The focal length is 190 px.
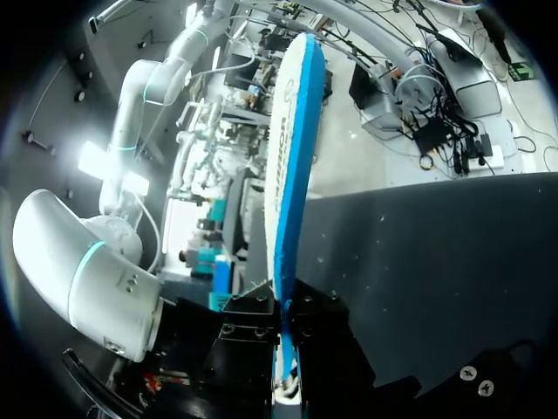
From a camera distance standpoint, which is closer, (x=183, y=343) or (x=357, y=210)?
(x=183, y=343)

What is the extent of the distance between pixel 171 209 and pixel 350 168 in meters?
4.226

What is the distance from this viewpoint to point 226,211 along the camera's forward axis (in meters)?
2.315

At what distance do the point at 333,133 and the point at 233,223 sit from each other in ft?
4.036

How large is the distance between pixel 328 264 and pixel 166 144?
16.070 feet

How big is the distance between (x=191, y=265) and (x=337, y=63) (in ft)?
9.891

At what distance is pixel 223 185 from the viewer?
330.9cm

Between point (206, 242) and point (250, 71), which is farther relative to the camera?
point (206, 242)

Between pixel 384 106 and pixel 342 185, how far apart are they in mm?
748

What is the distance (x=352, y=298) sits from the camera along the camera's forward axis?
22.3 cm

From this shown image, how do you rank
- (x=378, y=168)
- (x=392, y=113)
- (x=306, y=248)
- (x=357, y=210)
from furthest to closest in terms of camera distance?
(x=378, y=168)
(x=392, y=113)
(x=306, y=248)
(x=357, y=210)

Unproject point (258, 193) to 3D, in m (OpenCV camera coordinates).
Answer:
(-0.208, -0.171, 1.509)

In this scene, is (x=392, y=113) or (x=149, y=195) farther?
(x=149, y=195)

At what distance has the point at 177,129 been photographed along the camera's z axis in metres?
3.770

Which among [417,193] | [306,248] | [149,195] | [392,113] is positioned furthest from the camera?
[149,195]

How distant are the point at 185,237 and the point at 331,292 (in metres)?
4.643

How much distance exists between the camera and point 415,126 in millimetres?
678

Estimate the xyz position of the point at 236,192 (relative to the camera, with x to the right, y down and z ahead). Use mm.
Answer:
(-429, -197, 1639)

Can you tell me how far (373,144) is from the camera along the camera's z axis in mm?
1066

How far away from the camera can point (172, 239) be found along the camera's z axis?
4049mm

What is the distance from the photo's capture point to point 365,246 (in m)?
0.224

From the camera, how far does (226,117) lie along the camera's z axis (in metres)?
1.905

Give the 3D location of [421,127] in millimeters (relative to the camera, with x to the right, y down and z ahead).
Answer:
(686, -430, 652)
